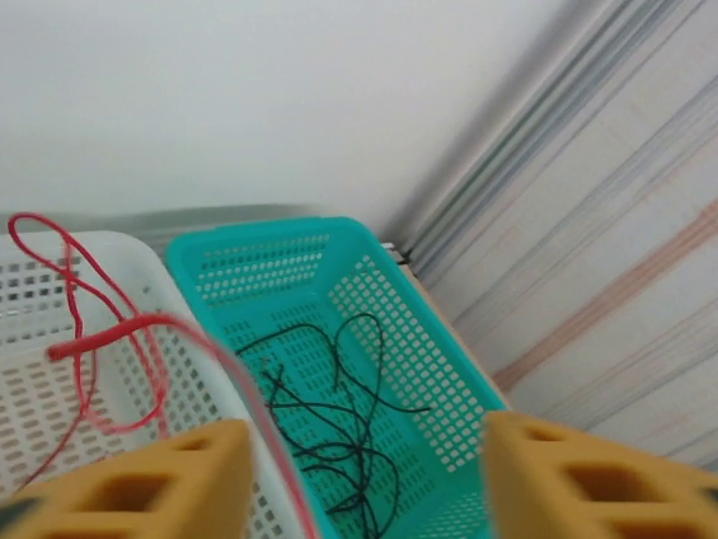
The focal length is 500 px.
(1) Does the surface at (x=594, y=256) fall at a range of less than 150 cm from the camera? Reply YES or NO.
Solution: YES
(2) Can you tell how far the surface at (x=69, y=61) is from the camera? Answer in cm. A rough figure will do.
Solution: 35 cm
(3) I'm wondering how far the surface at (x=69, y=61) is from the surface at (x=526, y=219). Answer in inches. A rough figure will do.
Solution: 23 in
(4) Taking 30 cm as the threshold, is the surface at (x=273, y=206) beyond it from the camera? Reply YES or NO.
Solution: YES
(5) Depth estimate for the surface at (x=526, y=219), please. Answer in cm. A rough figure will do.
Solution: 72 cm
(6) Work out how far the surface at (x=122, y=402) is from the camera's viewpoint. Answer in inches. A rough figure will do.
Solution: 16 in
